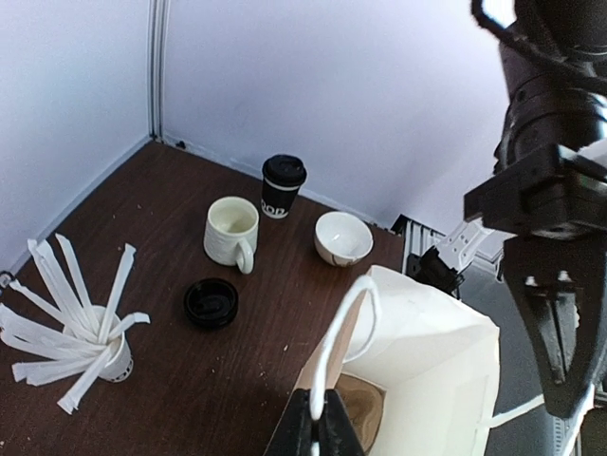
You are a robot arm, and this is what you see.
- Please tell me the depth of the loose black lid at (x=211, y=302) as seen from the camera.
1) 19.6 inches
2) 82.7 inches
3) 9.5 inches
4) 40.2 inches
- 1)
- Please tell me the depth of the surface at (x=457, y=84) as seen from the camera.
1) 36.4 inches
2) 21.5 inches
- 2)
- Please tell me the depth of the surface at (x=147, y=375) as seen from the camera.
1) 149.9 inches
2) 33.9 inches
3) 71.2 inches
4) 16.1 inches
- 4)
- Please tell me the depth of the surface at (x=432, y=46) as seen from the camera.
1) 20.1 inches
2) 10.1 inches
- 1)
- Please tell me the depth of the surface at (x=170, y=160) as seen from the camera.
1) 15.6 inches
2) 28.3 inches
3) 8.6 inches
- 2)
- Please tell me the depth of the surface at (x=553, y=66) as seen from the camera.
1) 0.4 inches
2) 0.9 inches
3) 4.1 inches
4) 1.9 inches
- 3)
